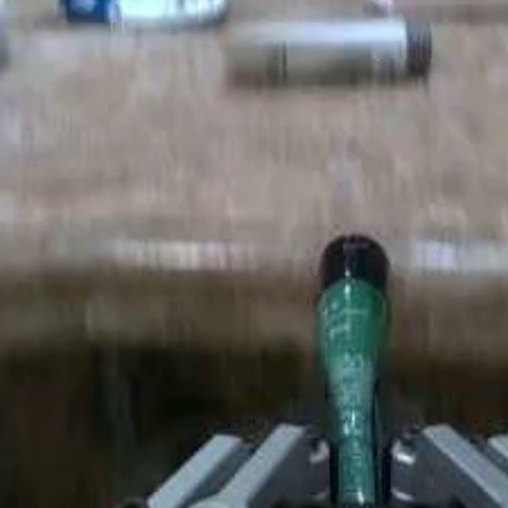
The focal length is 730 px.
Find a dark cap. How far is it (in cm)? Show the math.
Position in the image: (355, 256)
Edge pixels: (321, 260), (386, 265)
Apparent size = √((386 - 321)² + (265 - 260)²) = 65 px
True size ≈ 2.2 cm
Depth = focal length × true size / apparent size = 730 × 2.2 / 65 = 24.7 cm
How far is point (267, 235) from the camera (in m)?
0.291
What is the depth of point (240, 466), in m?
0.158
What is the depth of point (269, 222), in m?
0.299
